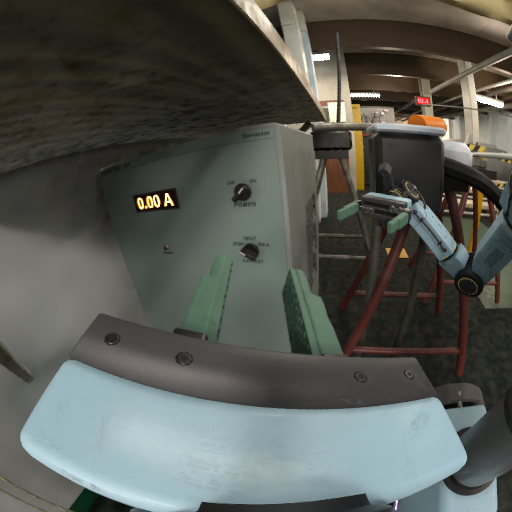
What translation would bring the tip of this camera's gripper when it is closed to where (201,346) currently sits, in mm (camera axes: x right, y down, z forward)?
(-16, 12, -92)

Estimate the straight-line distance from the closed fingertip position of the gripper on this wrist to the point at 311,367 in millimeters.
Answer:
95

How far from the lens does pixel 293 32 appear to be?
186.4 cm

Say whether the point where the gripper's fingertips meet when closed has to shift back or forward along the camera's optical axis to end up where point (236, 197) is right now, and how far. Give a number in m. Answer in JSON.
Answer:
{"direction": "forward", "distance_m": 0.256}

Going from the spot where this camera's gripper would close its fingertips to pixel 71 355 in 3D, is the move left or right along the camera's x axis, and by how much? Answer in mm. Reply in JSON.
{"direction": "left", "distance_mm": 48}

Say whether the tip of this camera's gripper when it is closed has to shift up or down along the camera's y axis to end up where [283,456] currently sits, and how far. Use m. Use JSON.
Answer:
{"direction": "down", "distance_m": 0.027}

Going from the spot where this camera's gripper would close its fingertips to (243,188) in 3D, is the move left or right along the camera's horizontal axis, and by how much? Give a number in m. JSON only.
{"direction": "left", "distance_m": 0.023}

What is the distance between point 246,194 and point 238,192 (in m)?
0.023

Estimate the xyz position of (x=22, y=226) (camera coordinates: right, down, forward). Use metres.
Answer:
(-0.605, -0.076, 0.396)

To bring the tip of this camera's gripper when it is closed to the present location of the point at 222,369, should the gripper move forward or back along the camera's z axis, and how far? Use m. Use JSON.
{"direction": "back", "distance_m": 0.098}

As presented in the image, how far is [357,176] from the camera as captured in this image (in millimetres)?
4536

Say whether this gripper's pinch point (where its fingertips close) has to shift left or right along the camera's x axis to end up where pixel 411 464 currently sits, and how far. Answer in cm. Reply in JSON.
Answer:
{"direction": "right", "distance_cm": 3.5}

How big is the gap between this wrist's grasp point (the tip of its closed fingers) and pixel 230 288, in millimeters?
404

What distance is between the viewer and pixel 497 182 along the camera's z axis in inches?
118.13

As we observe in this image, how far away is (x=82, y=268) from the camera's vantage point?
593mm

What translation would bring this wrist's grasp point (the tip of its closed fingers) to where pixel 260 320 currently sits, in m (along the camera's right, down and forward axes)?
(0.009, 0.144, 0.408)

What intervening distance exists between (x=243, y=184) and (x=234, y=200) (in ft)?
0.113

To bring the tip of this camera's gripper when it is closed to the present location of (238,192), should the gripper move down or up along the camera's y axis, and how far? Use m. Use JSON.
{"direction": "up", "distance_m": 0.124}

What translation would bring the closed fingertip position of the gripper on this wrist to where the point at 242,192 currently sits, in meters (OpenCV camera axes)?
(-0.025, -0.123, 0.249)

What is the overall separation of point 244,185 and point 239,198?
0.026 m
